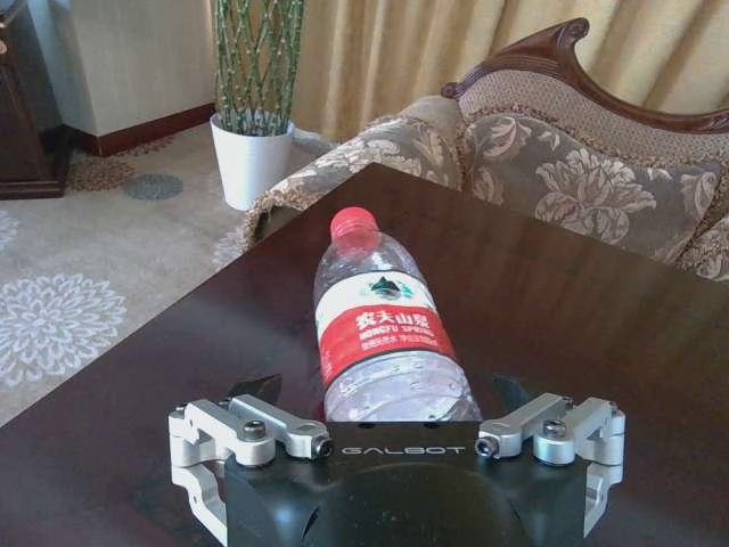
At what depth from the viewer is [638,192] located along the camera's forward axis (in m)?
1.194

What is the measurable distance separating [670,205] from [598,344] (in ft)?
3.649

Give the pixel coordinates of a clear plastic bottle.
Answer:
(382, 331)

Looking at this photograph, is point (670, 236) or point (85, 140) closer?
point (670, 236)

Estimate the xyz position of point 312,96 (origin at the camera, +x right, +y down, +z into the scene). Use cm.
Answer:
(-27.8, -95.5, 233.0)

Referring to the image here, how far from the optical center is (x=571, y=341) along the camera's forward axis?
30.8 cm

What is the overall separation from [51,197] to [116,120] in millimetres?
528

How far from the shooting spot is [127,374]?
237mm

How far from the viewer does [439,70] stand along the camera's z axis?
6.636 feet

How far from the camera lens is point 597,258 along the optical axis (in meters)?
0.398

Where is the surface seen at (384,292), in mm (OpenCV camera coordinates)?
(9, 6, 219)

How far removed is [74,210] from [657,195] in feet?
6.531

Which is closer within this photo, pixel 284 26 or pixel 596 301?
pixel 596 301

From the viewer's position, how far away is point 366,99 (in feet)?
7.153

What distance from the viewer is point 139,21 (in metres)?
2.005

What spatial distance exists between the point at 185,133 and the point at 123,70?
17.00 inches

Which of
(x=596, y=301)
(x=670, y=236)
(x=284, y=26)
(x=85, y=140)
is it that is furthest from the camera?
(x=85, y=140)

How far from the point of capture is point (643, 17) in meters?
1.633
